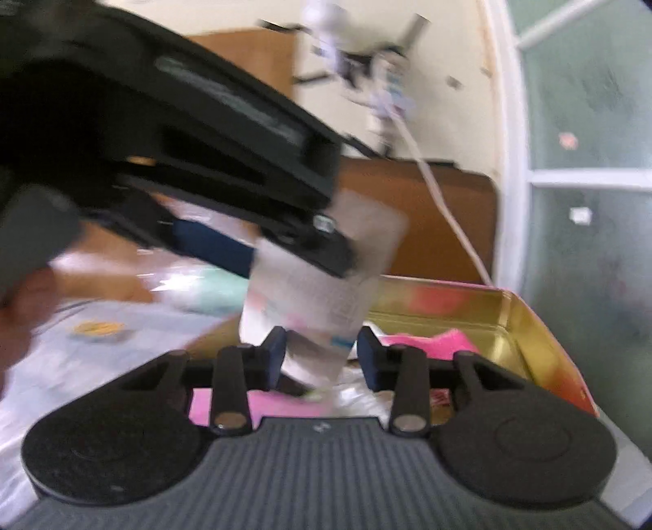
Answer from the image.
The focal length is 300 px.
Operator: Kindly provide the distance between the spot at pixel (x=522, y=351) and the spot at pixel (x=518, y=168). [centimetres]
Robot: 32.2
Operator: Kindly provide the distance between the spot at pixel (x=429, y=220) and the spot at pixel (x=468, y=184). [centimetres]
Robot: 10.2
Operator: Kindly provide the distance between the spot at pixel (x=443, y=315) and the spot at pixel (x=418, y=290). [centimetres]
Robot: 5.2
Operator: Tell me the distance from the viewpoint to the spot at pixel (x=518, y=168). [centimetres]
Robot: 43.7
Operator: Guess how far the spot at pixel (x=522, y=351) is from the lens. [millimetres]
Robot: 327
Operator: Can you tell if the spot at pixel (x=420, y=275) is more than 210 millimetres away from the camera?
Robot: yes
